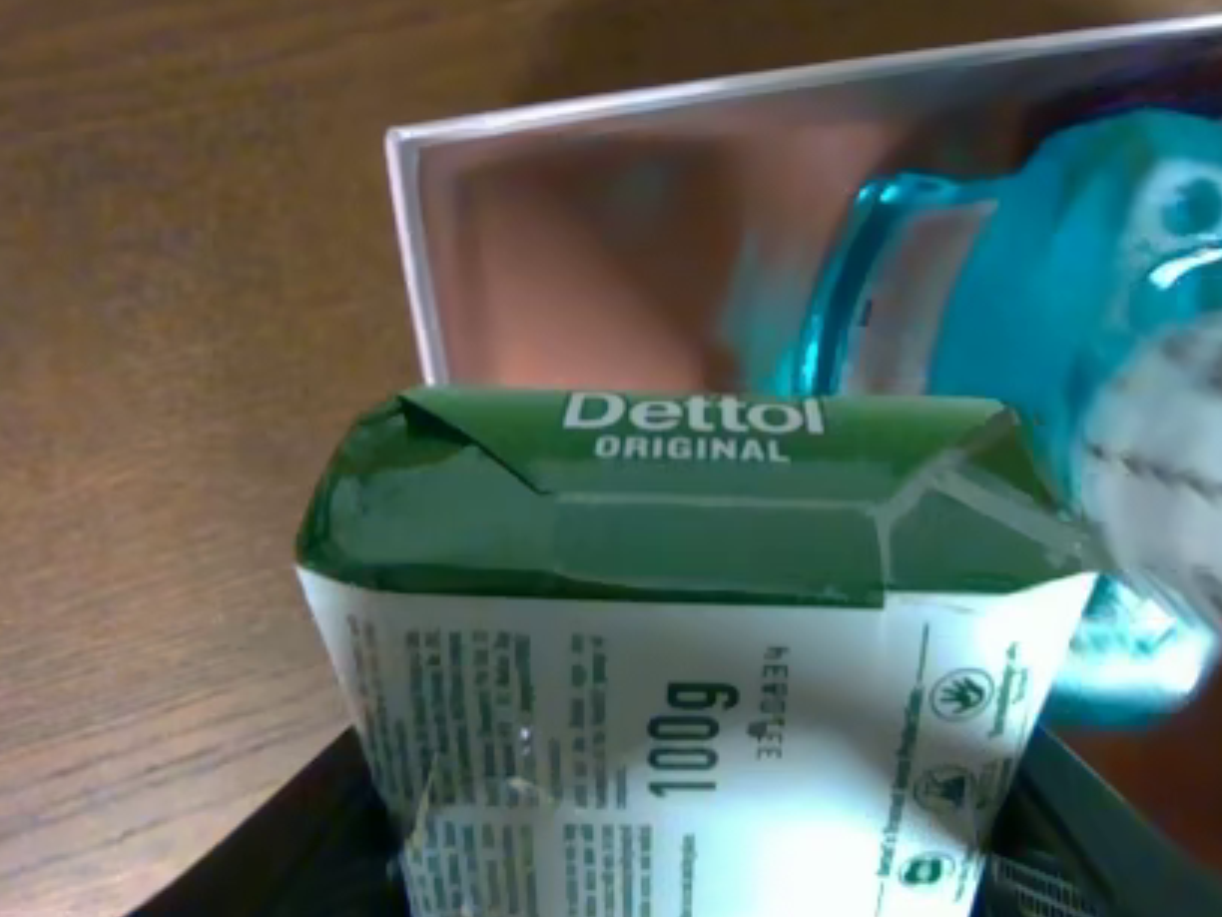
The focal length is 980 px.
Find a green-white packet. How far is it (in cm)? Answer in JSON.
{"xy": [693, 612], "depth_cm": 6.1}
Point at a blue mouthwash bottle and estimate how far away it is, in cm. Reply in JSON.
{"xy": [1001, 283], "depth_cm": 12.2}
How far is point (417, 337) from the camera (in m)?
0.232
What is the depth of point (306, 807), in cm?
6.8
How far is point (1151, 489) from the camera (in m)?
0.090
